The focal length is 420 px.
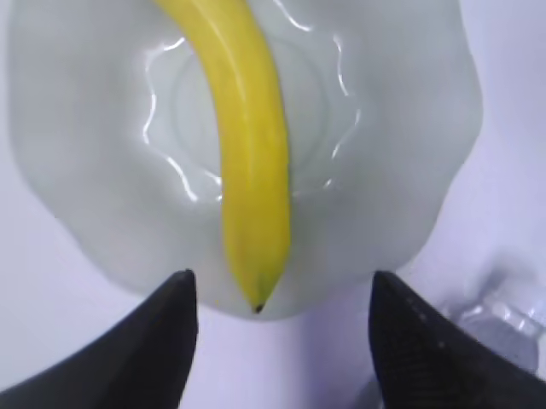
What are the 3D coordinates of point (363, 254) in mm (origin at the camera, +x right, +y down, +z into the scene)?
(53, 40, 251)

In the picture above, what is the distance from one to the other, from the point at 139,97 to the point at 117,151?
1.31 inches

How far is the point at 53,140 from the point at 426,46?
0.660 feet

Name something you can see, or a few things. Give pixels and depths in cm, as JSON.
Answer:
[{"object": "curved yellow banana", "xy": [253, 163], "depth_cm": 20.5}, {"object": "translucent pale green ruffled plate", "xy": [86, 170], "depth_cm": 21.5}]

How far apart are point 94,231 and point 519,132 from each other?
0.782 ft

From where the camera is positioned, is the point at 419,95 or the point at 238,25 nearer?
the point at 238,25

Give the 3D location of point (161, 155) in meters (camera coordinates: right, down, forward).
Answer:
(-0.065, -0.019, 0.245)

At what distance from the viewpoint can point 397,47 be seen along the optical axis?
0.761 feet

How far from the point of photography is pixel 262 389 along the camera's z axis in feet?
0.85

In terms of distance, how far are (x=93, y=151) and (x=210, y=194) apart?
0.218ft

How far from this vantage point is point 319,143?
0.24 m

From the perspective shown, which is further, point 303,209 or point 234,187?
point 303,209

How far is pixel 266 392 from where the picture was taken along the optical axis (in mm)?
261

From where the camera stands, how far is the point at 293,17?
234 millimetres

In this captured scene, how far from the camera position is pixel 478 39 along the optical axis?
23.8 centimetres

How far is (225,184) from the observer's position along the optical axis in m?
0.21

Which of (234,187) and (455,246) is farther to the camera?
(455,246)

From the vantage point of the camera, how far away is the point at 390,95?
23.6 cm
